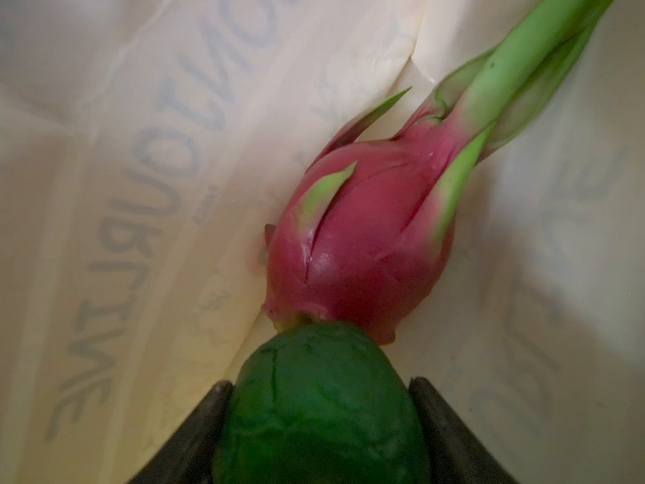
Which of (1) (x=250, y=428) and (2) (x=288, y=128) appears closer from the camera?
(1) (x=250, y=428)

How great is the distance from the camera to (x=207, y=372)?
187 millimetres

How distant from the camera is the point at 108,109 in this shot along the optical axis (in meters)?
0.086

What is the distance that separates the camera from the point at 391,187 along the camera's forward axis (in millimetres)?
99

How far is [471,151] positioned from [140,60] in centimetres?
11.3

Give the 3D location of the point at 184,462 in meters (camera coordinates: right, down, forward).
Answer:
(-0.031, 0.047, 0.062)

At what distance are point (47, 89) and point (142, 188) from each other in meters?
0.038

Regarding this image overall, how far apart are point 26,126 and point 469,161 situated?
13.4 cm

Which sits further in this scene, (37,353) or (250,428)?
(37,353)

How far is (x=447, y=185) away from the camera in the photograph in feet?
0.313

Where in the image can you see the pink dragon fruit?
(359, 252)

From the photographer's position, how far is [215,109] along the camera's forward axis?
0.357ft

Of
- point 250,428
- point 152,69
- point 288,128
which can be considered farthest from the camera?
point 288,128

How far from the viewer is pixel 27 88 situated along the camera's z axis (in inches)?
2.81

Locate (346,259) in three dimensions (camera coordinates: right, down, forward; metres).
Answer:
(0.009, 0.006, 0.099)

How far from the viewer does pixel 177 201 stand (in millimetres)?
120

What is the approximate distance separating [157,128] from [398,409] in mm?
117

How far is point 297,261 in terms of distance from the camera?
0.341 feet

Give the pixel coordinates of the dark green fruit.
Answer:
[322,419]
